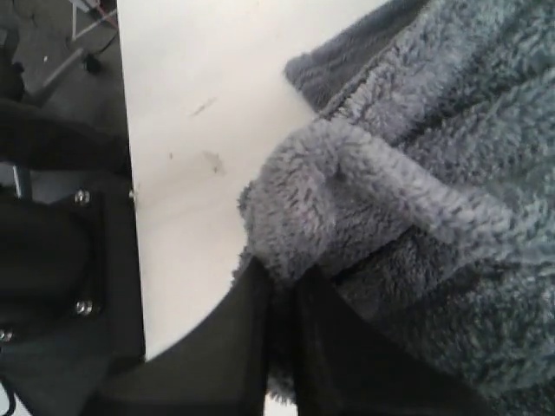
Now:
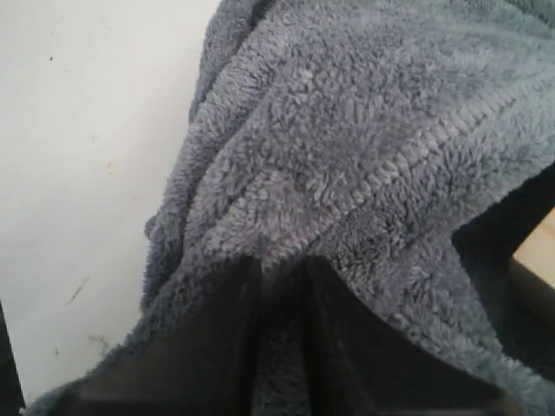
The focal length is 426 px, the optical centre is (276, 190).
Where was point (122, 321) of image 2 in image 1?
[239, 148]
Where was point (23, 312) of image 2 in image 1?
[146, 112]
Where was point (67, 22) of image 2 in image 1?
out of view
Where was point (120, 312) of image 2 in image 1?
[238, 139]
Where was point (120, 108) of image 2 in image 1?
out of view
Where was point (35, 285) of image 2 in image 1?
[161, 91]
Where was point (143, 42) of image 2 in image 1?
out of view
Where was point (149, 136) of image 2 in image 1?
out of view
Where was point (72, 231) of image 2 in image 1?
[207, 50]
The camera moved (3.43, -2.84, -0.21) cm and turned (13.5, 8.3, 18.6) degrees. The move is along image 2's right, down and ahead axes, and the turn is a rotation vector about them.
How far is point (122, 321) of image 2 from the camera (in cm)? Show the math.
Match in image 1: (239, 148)
Lens distortion: small
Corrected for the turn = (239, 148) rotated by (-13.5, -8.3, -18.6) degrees = (180, 272)
Shift in x = 180 - 122 = 58 px
Pixels from centre = 180 - 276 = -96 px
Depth = (focal length × move right - pixels from centre × move ahead) / shift = (426 × 3.43 - (-96) × (-0.21)) / 58 = (1461.18 - 20.16) / 58 = 1441.02 / 58 = 24.8 cm
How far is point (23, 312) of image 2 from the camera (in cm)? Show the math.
Match in image 1: (146, 112)
Lens distortion: small
Corrected for the turn = (146, 112) rotated by (-13.5, -8.3, -18.6) degrees = (73, 268)
Shift in x = 73 - 23 = 50 px
Pixels from centre = 73 - 276 = -203 px
Depth = (focal length × move right - pixels from centre × move ahead) / shift = (426 × 3.43 - (-203) × (-0.21)) / 50 = (1461.18 - 42.63) / 50 = 1418.55 / 50 = 28.4 cm
